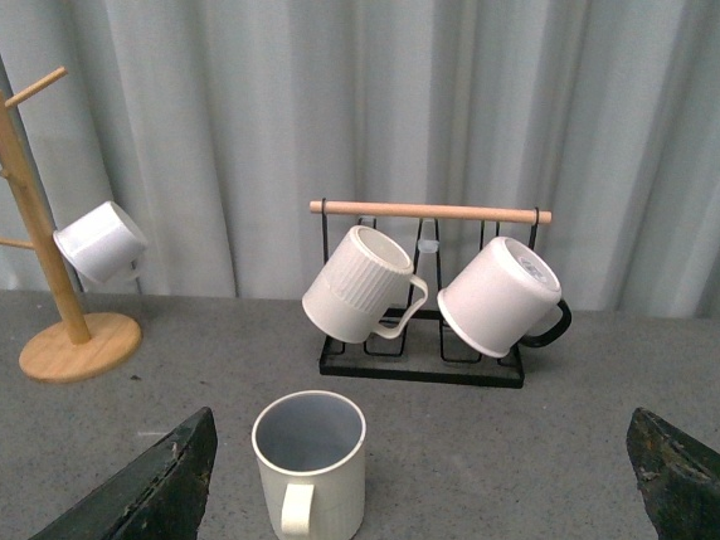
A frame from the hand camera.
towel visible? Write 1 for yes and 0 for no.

0

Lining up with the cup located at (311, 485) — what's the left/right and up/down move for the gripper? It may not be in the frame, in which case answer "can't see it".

Adjust 0.048 m left and 0.198 m down.

